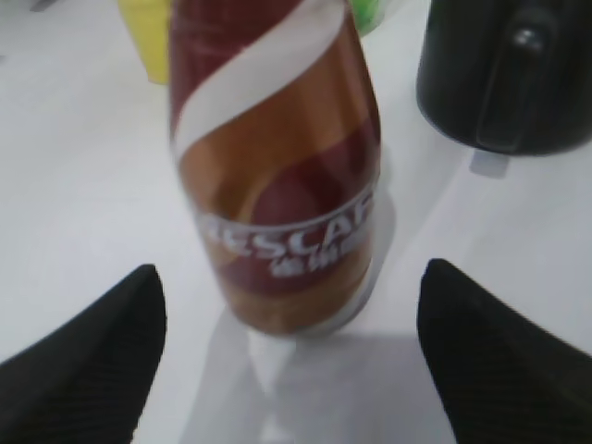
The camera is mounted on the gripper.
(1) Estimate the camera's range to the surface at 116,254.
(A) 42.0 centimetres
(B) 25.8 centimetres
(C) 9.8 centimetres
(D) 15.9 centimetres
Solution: (B) 25.8 centimetres
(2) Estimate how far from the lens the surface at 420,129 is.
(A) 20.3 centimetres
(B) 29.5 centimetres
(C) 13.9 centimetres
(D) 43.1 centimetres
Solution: (B) 29.5 centimetres
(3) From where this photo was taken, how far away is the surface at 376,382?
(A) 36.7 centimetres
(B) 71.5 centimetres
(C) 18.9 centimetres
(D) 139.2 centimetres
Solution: (C) 18.9 centimetres
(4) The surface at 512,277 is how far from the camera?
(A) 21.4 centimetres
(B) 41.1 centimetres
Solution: (A) 21.4 centimetres
